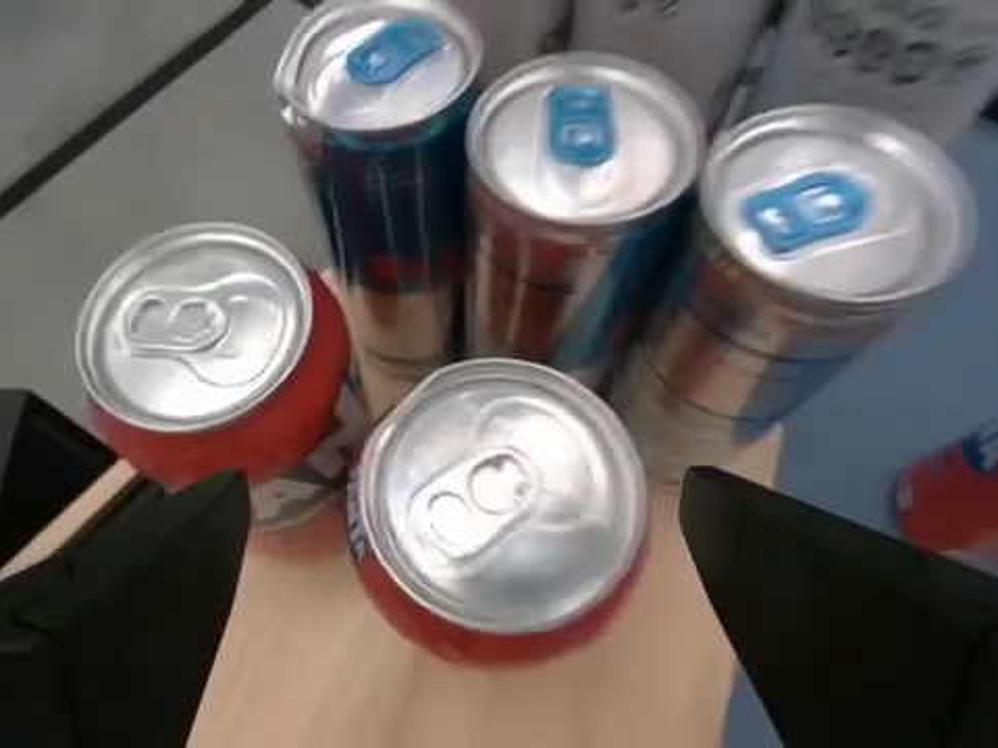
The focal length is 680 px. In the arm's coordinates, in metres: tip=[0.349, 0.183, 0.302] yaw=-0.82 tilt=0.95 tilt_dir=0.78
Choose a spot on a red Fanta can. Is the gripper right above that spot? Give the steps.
Red Fanta can: pixel (976, 495)
Going straight down, the gripper lands at: (461, 544)
Offset right in the image ~ 0.257 m
Offset up in the image ~ 0.090 m
Image right, in the arm's axes = (cos(yaw), sin(yaw)) = (cos(-0.82), sin(-0.82)) = (0.682, -0.731)
Image up, in the arm's axes = (-sin(yaw), cos(yaw)) = (0.731, 0.682)
Move = offset right * image right + offset up * image up = 0.257 * (0.682, -0.731) + 0.090 * (0.731, 0.682) = (0.241, -0.126) m
Goal = tip + move = (0.349, 0.183) + (0.241, -0.126) = (0.590, 0.057) m
Distance to move = sqrt(0.241**2 + (-0.126)**2) = 0.272 m
Lined up (within 0.02 m)? 0.272 >= 0.02, so no
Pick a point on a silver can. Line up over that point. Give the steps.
Silver can: pixel (834, 235)
Going straight down, the gripper lands at: (461, 544)
Offset right in the image ~ 0.078 m
Offset up in the image ~ 0.054 m
Image right, in the arm's axes = (cos(yaw), sin(yaw)) = (cos(-0.82), sin(-0.82)) = (0.682, -0.731)
Image up, in the arm's axes = (-sin(yaw), cos(yaw)) = (0.731, 0.682)
Move = offset right * image right + offset up * image up = 0.078 * (0.682, -0.731) + 0.054 * (0.731, 0.682) = (0.093, -0.020) m
Goal = tip + move = (0.349, 0.183) + (0.093, -0.020) = (0.442, 0.163) m
Distance to move = sqrt(0.093**2 + (-0.020)**2) = 0.095 m
Lined up before moving (within 0.02 m)? 0.095 >= 0.02, so no
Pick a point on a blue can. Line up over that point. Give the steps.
Blue can: pixel (381, 61)
Going straight down, the gripper lands at: (461, 544)
Offset right in the image ~ -0.015 m
Offset up in the image ~ 0.110 m
Image right, in the arm's axes = (cos(yaw), sin(yaw)) = (cos(-0.82), sin(-0.82)) = (0.682, -0.731)
Image up, in the arm's axes = (-sin(yaw), cos(yaw)) = (0.731, 0.682)
Move = offset right * image right + offset up * image up = -0.015 * (0.682, -0.731) + 0.110 * (0.731, 0.682) = (0.070, 0.086) m
Goal = tip + move = (0.349, 0.183) + (0.070, 0.086) = (0.419, 0.269) m
Distance to move = sqrt(0.070**2 + 0.086**2) = 0.111 m
Lined up before moving (within 0.02 m)? 0.111 >= 0.02, so no
